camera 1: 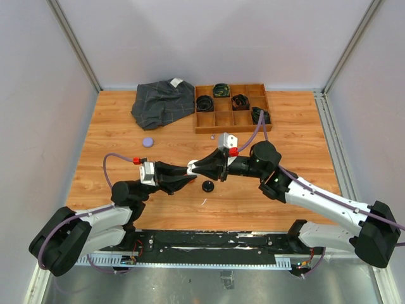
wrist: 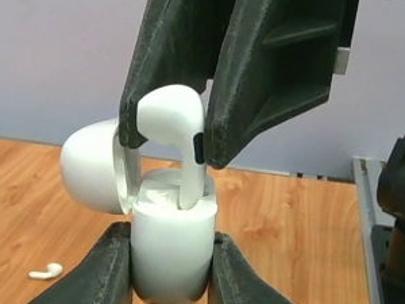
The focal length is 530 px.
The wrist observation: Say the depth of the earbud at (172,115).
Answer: Roughly 123mm
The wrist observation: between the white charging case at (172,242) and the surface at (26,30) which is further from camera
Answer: The surface at (26,30)
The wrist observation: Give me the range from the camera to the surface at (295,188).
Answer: Roughly 719mm
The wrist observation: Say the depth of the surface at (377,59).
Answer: Roughly 764mm
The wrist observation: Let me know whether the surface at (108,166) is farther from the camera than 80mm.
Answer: Yep
